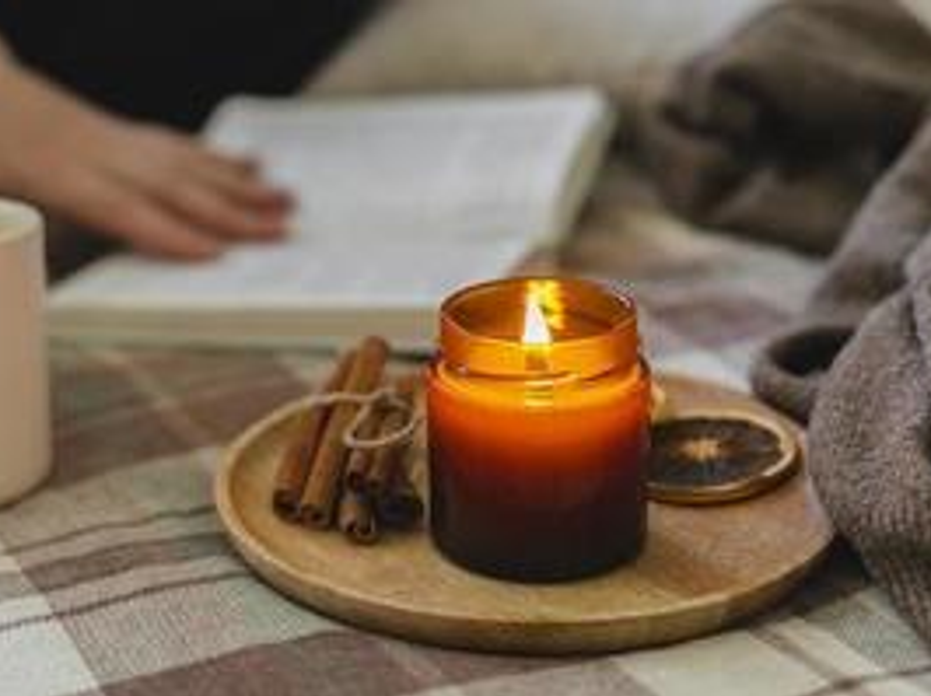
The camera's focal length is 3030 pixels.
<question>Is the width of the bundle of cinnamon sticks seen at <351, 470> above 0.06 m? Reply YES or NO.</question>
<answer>NO</answer>
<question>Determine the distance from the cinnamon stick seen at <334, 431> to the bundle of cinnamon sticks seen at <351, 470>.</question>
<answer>0.032 m</answer>
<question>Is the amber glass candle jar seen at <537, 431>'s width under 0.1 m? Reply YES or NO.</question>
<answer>YES</answer>
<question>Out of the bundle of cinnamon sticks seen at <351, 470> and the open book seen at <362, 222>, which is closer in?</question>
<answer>the bundle of cinnamon sticks</answer>
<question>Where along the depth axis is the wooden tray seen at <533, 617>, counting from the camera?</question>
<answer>0.936 m</answer>
